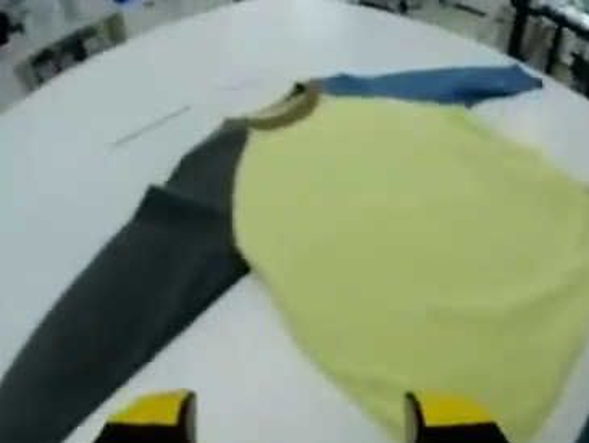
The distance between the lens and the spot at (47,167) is 41.1 cm.
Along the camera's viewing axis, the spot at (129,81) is 57.7 cm out.
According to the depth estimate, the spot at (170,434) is 7.6 cm from the camera.
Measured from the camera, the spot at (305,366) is 20.9 cm away.
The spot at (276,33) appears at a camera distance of 66.9 cm.
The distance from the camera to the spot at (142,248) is 28.7 cm.
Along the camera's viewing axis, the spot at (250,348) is 22.0 cm out.
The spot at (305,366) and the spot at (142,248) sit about 17.9 cm from each other.
